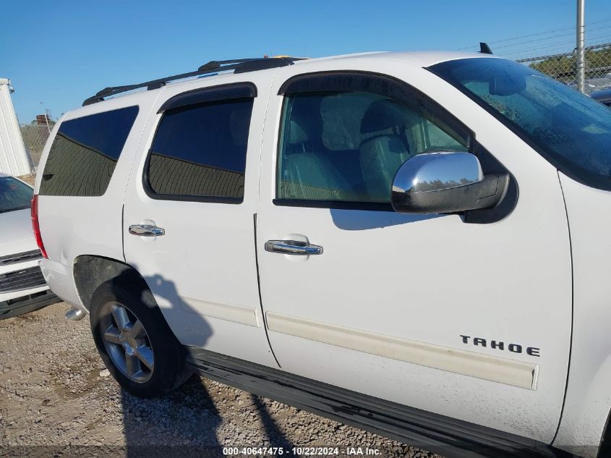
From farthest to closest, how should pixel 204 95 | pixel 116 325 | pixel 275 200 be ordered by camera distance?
pixel 116 325 > pixel 204 95 > pixel 275 200

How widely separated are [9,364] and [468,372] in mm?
3906

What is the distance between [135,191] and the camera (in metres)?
2.89

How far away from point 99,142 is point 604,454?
326 cm

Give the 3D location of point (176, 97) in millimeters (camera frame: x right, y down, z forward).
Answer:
(-775, -788, 2873)

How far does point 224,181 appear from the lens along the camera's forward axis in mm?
2488

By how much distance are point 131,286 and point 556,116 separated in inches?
99.5

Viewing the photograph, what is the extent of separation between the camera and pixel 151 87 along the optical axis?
3178mm

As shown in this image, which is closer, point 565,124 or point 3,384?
point 565,124

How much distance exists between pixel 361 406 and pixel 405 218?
3.07ft

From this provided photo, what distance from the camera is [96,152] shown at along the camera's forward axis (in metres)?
3.31

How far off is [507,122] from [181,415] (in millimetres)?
2598

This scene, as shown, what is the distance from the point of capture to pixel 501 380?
1.72m

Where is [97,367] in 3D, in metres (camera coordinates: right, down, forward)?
(-1.66, 1.11, 3.84)

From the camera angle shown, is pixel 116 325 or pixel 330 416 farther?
pixel 116 325

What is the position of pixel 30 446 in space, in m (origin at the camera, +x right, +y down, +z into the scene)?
(-1.69, 1.34, 2.95)

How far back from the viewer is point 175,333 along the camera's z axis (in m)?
2.94

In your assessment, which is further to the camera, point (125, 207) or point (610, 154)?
point (125, 207)

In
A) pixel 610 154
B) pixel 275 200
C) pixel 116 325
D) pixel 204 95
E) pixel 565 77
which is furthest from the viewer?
pixel 565 77

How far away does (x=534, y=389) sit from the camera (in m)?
1.66

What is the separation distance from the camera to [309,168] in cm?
225

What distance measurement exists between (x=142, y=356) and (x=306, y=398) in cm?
132

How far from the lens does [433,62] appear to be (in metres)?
2.06
